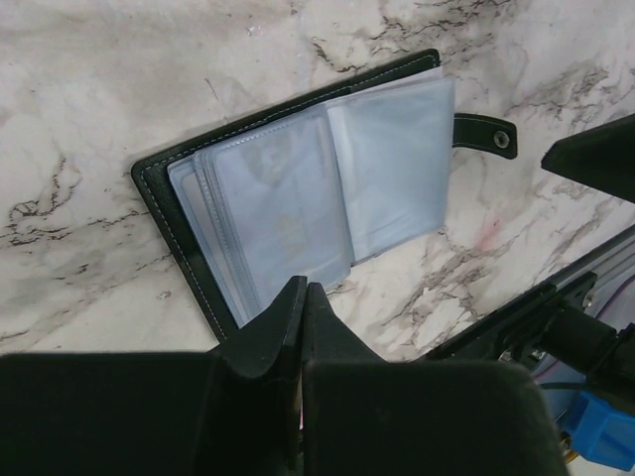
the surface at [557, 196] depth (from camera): 355 mm.
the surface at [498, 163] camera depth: 280 mm.
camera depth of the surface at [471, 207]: 284 mm.
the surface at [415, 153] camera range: 203 mm.
